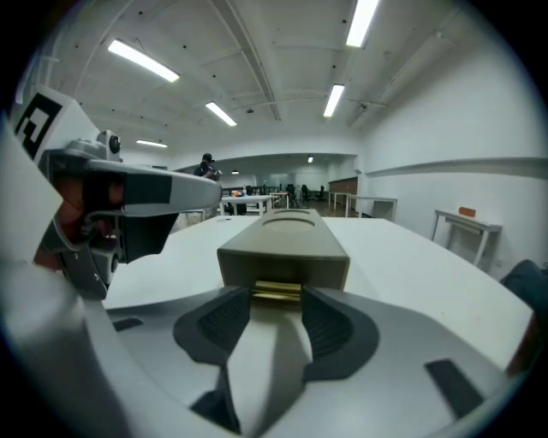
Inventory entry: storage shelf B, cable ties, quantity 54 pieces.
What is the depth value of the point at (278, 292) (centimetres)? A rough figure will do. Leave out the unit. 10
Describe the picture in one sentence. A wide-angle view from a gripper shows its dark fingers at a box on a white table in a large, bright room.
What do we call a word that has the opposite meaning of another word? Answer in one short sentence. It is called an antonym.
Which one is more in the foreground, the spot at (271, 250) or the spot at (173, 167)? spot at (271, 250)
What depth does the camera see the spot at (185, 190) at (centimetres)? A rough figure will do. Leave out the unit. 8
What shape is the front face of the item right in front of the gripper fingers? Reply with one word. Rectangular
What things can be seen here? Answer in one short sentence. There are white tables, a box, gripper fingers, a second gripper device, ceiling lights and a person in the background.
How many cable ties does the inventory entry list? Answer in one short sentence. The entry lists 54 pieces.
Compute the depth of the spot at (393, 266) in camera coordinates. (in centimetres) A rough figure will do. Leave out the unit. 17
